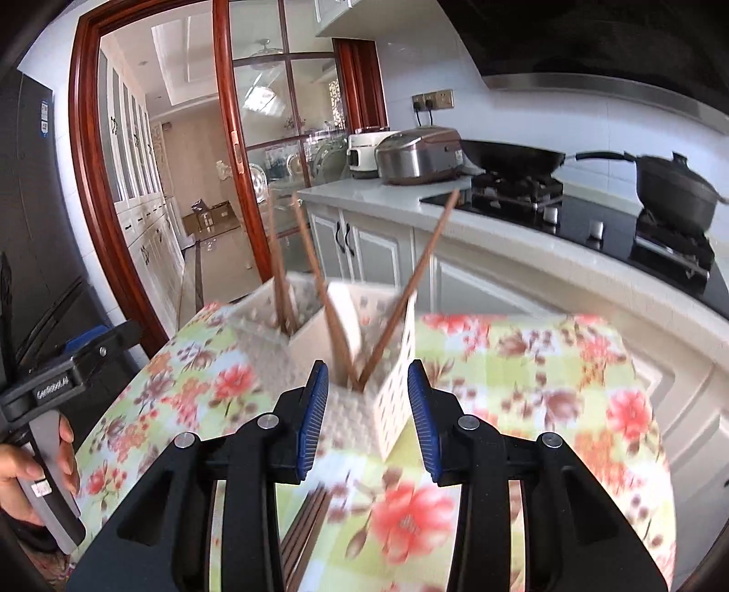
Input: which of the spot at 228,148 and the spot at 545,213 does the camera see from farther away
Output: the spot at 228,148
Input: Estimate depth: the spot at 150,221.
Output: roughly 1.79 meters
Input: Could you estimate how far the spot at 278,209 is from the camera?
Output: roughly 1.39 meters
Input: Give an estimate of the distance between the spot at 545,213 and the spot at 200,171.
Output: roughly 5.97 meters
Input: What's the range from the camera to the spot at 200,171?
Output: roughly 4.49 meters
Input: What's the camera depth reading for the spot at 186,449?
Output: roughly 0.06 meters
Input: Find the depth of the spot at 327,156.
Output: roughly 1.43 meters
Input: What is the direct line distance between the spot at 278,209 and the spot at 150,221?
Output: roughly 1.43 meters
